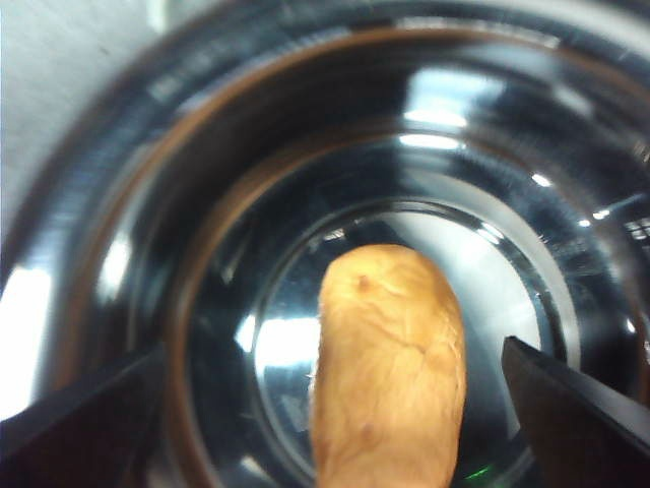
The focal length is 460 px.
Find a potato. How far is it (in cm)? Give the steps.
Pixel: (388, 371)
Endpoints: (315, 366), (465, 366)
Apparent size = 465 - 315 = 150 px
Real size ≈ 4.7 cm
Distance from the camera = focal length · real size / apparent size = 460 · 4.7 / 150 = 14.4 cm
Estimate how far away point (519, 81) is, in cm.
14.9
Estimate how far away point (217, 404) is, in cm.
18.7
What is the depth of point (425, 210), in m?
0.207
